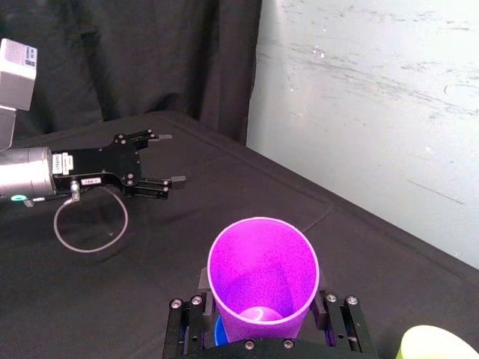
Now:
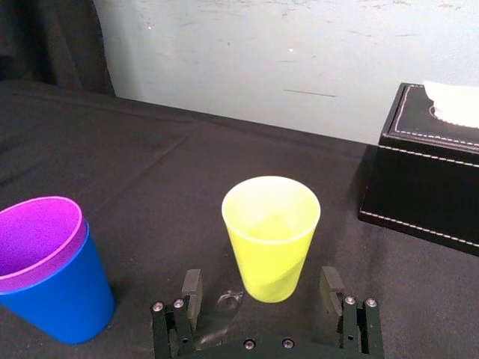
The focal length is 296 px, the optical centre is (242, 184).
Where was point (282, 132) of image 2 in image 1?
[415, 242]
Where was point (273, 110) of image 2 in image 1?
[389, 194]
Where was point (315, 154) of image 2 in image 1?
[450, 280]
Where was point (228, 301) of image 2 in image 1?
out of view
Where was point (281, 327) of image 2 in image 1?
out of view
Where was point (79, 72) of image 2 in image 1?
[220, 113]
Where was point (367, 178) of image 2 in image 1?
out of view
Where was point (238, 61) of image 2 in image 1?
[368, 142]
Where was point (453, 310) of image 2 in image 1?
out of view
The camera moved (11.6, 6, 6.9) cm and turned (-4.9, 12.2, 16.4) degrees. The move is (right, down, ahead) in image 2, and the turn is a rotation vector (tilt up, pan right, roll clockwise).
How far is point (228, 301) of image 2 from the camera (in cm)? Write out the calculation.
Match in image 1: out of view, so can't triangulate
Depth ~ 22.9 cm
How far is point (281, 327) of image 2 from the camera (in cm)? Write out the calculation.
Match in image 1: out of view, so can't triangulate
Depth ~ 21.1 cm
